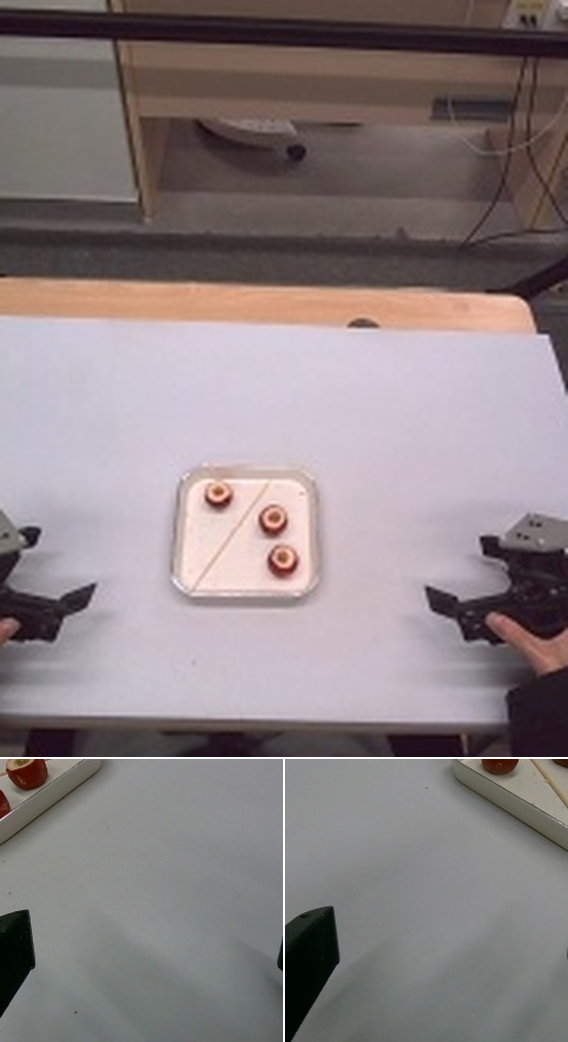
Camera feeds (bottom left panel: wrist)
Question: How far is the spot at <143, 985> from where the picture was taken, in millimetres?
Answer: about 111 millimetres

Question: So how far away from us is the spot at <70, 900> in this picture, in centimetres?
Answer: about 14.3 centimetres

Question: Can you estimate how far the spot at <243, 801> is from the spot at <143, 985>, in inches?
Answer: about 5.2 inches

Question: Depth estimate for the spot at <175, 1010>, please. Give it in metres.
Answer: about 0.103 metres

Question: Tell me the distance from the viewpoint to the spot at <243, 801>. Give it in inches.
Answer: about 6.6 inches

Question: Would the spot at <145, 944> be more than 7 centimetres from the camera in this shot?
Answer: yes

